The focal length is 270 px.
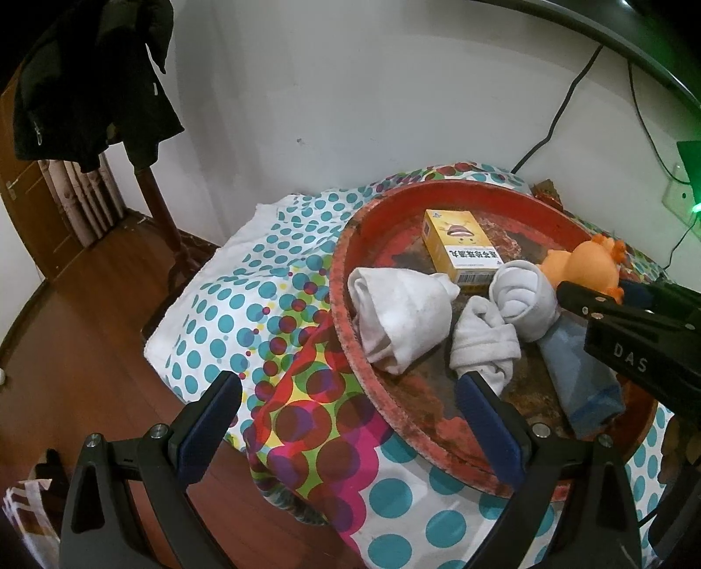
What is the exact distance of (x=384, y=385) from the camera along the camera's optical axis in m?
0.166

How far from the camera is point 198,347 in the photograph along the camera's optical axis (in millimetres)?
318

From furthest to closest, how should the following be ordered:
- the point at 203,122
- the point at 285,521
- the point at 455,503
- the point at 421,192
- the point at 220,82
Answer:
the point at 203,122
the point at 285,521
the point at 220,82
the point at 421,192
the point at 455,503

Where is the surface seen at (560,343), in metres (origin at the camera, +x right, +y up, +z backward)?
(0.152, -0.033, -0.149)

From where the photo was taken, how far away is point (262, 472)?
6.29 inches

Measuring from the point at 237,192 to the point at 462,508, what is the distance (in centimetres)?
90.2

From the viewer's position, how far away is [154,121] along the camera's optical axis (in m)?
0.410

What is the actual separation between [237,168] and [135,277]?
40.47 inches

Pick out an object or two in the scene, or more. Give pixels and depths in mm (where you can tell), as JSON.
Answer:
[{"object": "white sock", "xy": [484, 342], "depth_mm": 146}, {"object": "dark coat", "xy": [92, 79]}, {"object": "yellow box", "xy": [458, 243], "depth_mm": 212}, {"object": "blue sock", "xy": [578, 372]}, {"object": "dotted cloth", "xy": [263, 307], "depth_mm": 337}, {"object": "round red tray", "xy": [346, 307], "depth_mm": 162}]

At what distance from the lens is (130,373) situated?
0.814 metres

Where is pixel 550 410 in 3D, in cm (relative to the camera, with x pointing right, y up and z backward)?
(14.5, -8.2, -14.2)

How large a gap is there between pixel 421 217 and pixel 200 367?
0.331 meters

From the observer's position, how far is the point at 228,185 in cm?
76.3

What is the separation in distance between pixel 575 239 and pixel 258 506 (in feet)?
3.107

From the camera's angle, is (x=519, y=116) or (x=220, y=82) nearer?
(x=519, y=116)

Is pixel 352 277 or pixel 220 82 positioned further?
pixel 220 82

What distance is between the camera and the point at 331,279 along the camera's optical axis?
0.176m

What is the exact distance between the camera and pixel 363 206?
9.15 inches
